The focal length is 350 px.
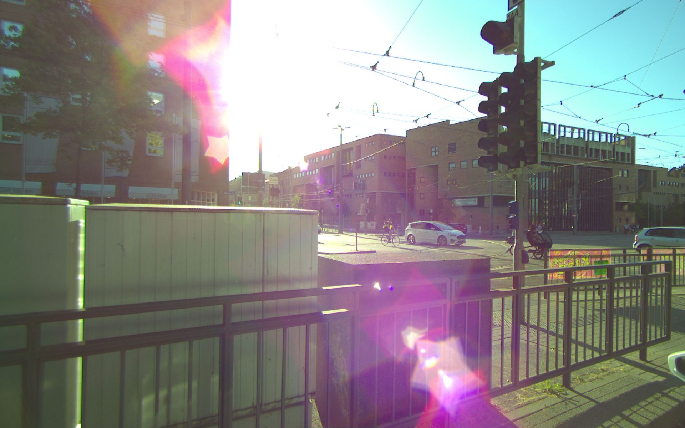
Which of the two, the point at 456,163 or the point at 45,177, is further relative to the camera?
the point at 456,163

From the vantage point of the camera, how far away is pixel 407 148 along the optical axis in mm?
77066

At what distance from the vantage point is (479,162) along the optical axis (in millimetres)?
5405

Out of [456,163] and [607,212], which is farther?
[607,212]

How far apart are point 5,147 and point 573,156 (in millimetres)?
82300

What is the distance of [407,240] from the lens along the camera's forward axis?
26.6 metres

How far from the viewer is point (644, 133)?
15777 millimetres

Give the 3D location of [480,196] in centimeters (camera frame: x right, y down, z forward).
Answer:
(2774, -394, 7232)

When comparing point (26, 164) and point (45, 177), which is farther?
point (45, 177)

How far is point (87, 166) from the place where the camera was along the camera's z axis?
23290mm

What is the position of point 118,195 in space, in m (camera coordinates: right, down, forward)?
(-15.50, -1.37, 24.09)

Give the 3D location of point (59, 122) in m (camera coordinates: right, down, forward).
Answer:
(-9.04, -2.86, 11.12)

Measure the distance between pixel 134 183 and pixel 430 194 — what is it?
58.7 metres

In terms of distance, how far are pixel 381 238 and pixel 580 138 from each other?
2614 inches

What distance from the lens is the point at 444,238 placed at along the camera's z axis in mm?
23919

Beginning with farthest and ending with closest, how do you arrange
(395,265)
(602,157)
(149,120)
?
(602,157) → (149,120) → (395,265)

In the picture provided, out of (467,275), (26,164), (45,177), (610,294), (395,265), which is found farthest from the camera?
(45,177)

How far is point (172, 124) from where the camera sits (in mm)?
13260

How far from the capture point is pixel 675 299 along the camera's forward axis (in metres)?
6.72

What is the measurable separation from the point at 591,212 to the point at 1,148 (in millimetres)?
81922

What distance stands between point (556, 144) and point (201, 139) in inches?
2633

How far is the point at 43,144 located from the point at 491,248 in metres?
24.5

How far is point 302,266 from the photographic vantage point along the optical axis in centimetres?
1143
